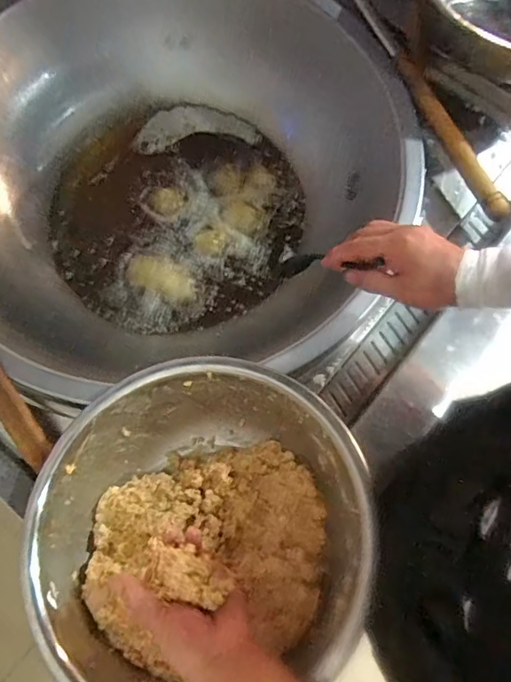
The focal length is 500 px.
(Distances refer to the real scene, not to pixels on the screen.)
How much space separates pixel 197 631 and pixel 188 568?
5.1cm

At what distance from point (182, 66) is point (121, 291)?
465 millimetres

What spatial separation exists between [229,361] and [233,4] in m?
0.706

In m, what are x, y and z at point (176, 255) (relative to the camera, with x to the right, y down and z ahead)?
(-0.141, -0.151, 0.899)

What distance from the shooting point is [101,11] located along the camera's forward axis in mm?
923

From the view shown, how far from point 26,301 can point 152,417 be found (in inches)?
12.73

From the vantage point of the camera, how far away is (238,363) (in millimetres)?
586

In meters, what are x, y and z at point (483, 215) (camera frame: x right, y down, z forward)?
(0.350, -0.192, 0.781)

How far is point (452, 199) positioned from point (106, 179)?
60.3cm

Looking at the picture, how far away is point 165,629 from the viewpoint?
429 millimetres

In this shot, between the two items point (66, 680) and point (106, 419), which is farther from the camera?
point (106, 419)

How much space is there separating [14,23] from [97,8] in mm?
148

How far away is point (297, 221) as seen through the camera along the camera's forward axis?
3.034ft

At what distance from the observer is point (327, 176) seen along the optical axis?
900 millimetres

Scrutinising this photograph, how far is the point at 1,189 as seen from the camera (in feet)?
2.871

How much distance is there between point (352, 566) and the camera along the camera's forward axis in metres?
0.509

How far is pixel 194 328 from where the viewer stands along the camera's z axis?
2.832 feet

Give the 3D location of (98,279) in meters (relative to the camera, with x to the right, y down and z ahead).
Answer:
(-0.272, -0.105, 0.875)

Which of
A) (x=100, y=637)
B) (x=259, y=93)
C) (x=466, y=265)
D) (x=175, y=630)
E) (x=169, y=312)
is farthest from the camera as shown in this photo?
(x=259, y=93)

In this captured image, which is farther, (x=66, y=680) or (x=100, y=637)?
(x=100, y=637)

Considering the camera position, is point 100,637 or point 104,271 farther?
point 104,271

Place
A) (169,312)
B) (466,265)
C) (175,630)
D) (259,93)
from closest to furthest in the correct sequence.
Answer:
(175,630), (466,265), (169,312), (259,93)

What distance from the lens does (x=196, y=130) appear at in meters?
0.996
